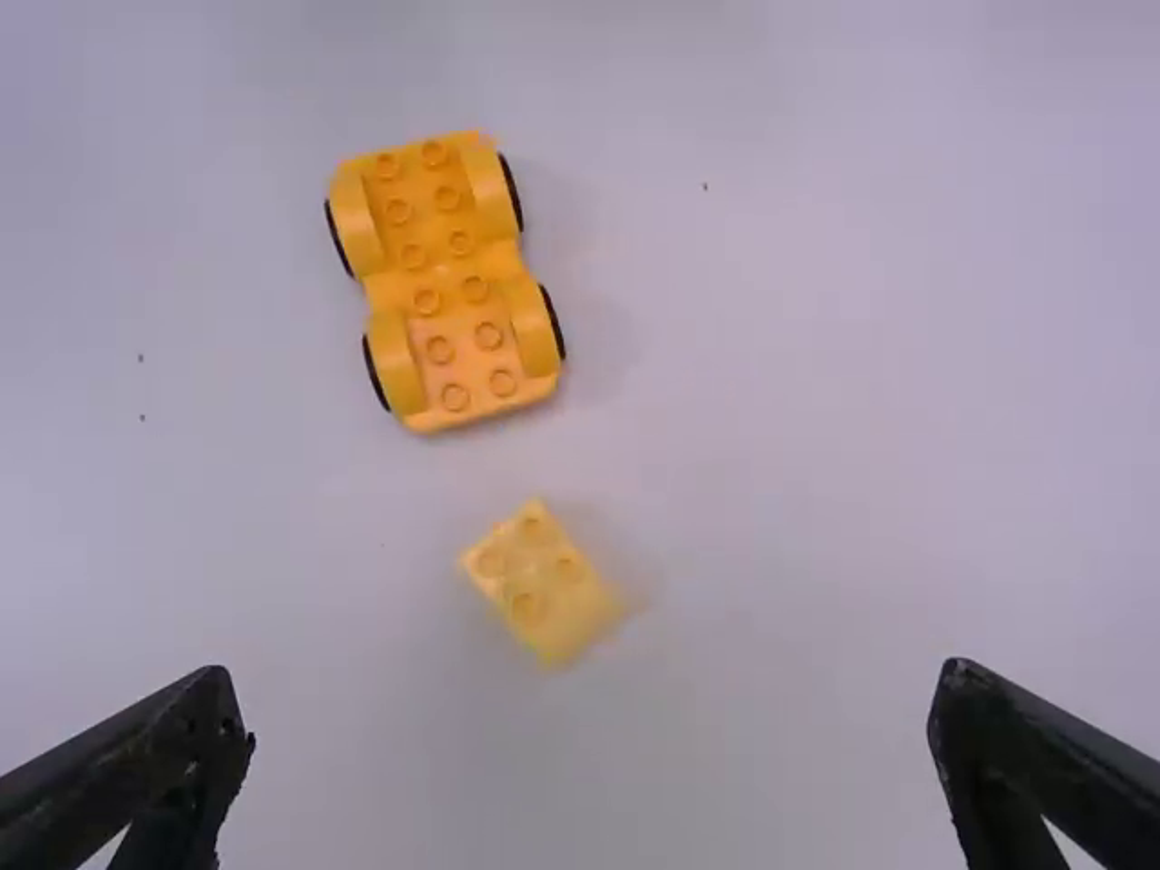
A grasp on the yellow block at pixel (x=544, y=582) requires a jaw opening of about 1.2 in.
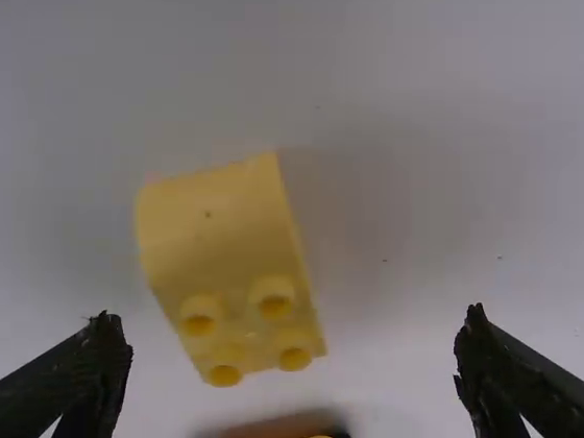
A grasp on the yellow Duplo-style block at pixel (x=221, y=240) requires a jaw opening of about 1.3 in.
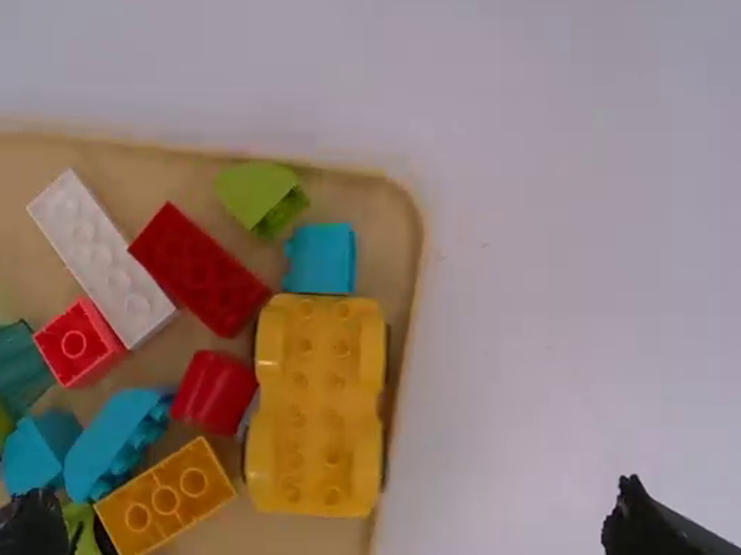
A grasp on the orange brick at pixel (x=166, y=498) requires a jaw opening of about 1.3 in.
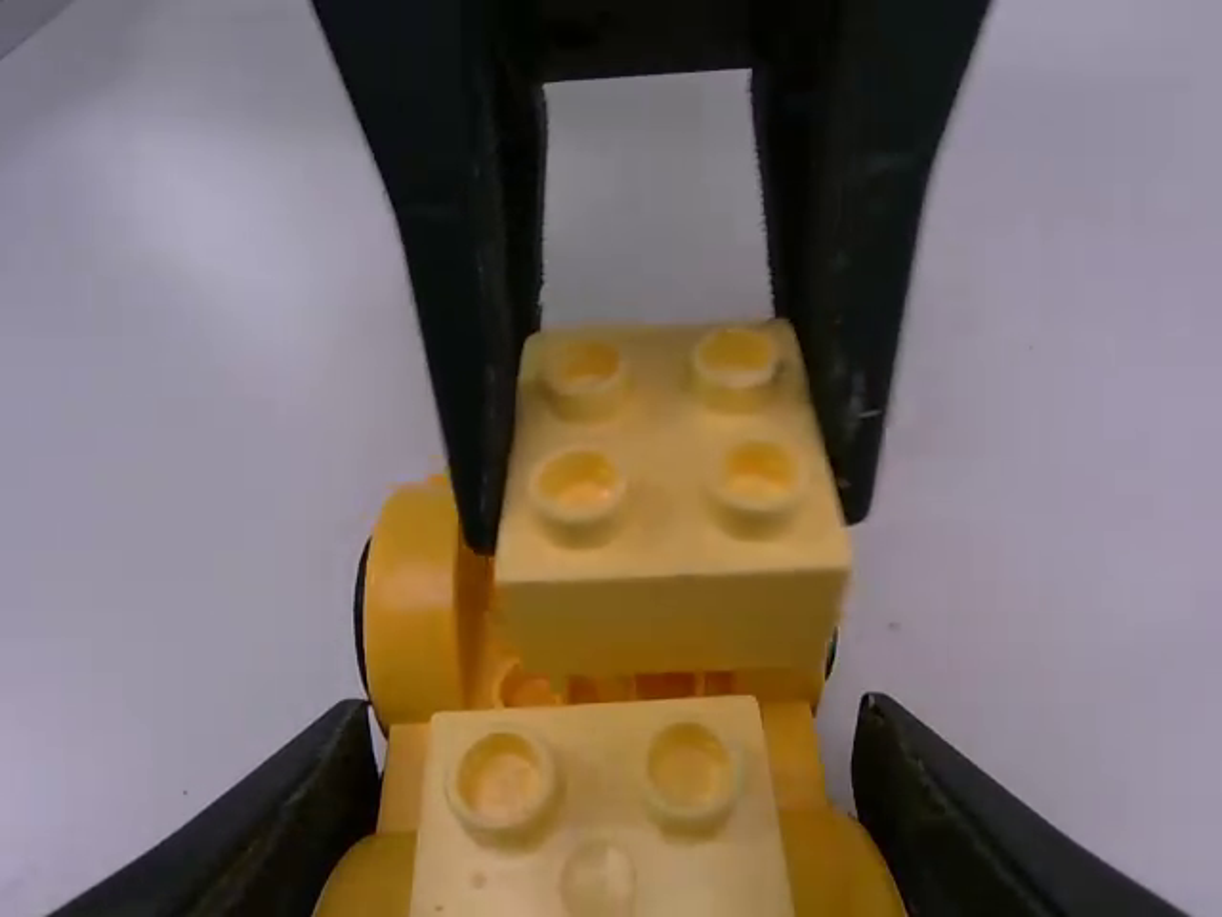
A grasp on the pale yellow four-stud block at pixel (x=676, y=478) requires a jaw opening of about 1.3 in.
